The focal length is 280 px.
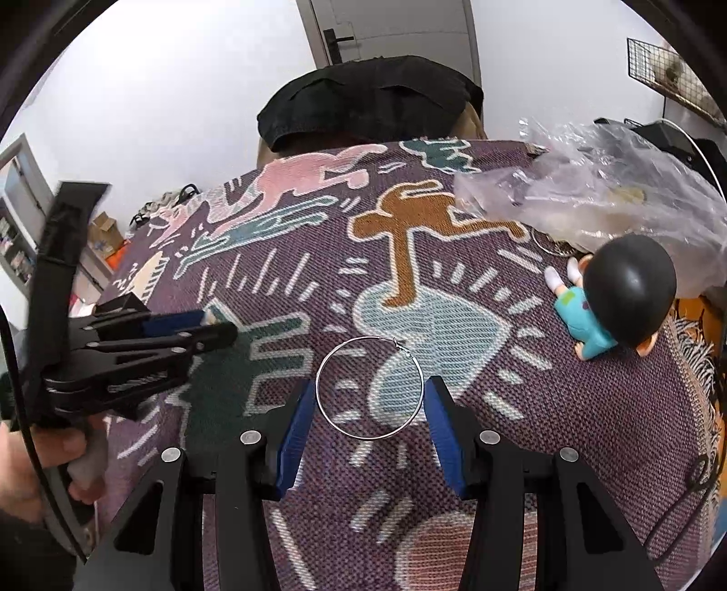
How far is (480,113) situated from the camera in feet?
1.707

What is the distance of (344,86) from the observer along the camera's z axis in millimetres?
458

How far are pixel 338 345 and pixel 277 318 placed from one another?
0.062 meters

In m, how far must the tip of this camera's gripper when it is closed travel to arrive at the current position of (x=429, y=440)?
0.051

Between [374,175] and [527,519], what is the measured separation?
0.389m

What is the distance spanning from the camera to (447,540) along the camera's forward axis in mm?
104

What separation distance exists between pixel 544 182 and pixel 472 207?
0.075m

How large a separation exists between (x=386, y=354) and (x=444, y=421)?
0.318 feet

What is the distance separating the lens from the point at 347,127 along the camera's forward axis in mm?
508

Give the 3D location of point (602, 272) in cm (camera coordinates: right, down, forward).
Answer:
(12.4, -2.1, 10.8)

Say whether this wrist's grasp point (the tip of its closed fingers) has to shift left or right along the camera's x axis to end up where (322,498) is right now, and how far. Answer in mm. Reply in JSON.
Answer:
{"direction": "left", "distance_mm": 27}

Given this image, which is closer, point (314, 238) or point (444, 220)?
point (444, 220)

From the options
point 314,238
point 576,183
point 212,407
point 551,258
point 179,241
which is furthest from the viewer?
point 179,241

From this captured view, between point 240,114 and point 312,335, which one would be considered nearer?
point 312,335

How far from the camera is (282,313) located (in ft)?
0.738

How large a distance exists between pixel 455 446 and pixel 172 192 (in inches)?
83.73

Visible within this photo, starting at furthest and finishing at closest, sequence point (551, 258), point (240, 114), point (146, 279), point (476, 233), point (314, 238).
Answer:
1. point (240, 114)
2. point (146, 279)
3. point (314, 238)
4. point (476, 233)
5. point (551, 258)

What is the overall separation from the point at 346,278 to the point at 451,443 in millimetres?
176

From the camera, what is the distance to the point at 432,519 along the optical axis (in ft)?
0.374

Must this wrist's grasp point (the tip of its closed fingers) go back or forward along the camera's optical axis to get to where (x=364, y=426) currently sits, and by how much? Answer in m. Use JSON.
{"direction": "forward", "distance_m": 0.027}

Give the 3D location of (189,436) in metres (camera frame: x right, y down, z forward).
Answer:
(-0.138, 0.095, 0.169)

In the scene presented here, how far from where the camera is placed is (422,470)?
133 millimetres

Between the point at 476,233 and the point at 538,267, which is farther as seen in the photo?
the point at 476,233

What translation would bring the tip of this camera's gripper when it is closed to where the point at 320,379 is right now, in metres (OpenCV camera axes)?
(-0.033, 0.008, 0.052)

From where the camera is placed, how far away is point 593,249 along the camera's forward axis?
0.155 metres

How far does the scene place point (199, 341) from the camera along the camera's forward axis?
0.154 meters

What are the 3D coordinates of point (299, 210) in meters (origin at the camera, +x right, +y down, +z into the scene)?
(-0.085, -0.128, 0.324)
